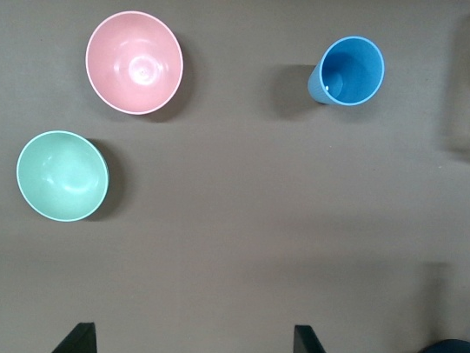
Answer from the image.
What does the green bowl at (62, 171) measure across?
My estimate is 13.3 centimeters.

